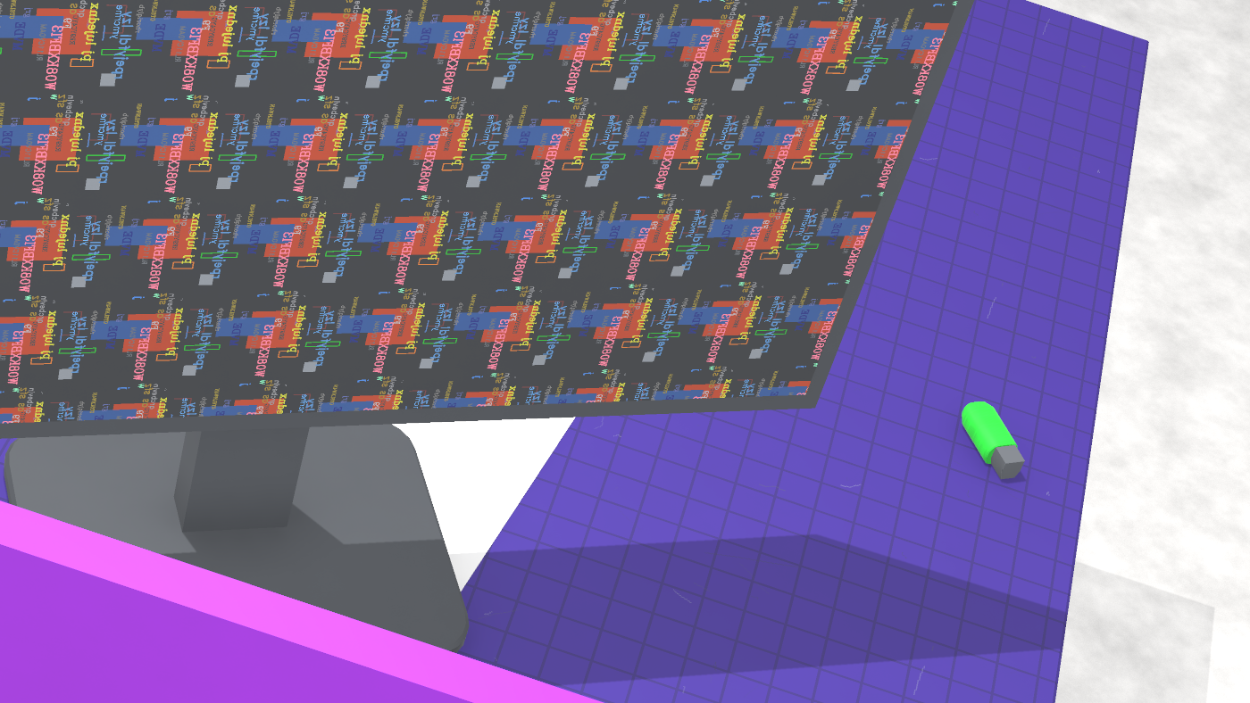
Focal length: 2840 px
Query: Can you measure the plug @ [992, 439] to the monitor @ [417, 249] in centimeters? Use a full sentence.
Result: Going straight from the plug @ [992, 439] to the monitor @ [417, 249] covers 44 cm.
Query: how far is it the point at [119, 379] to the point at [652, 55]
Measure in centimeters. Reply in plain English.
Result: Straight-line distance, the point at [119, 379] to the point at [652, 55]: 30 cm.
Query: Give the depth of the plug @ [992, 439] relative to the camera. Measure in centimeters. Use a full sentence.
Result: The camera is separated from the plug @ [992, 439] by 165 cm.
